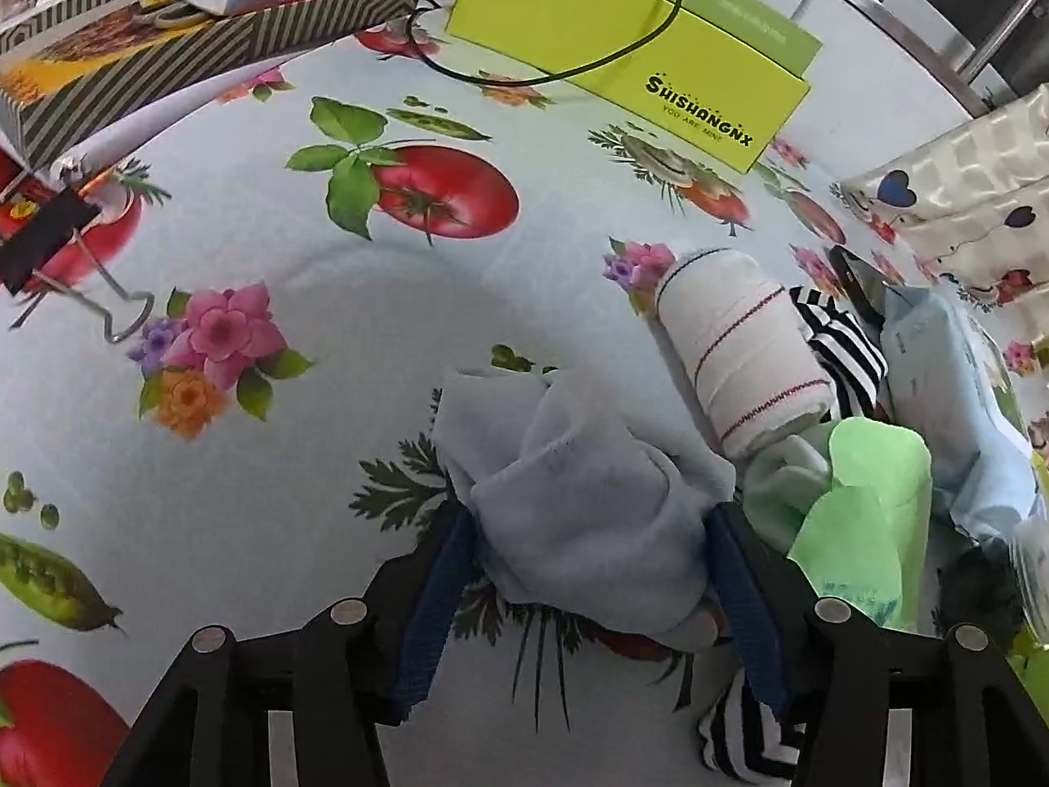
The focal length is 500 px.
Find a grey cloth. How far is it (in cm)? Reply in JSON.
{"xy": [590, 516], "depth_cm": 10.7}
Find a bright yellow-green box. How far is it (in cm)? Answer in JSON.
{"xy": [536, 4], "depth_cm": 28.7}
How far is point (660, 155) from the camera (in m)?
0.31
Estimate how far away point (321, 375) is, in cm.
13.1
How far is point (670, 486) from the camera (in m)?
0.11
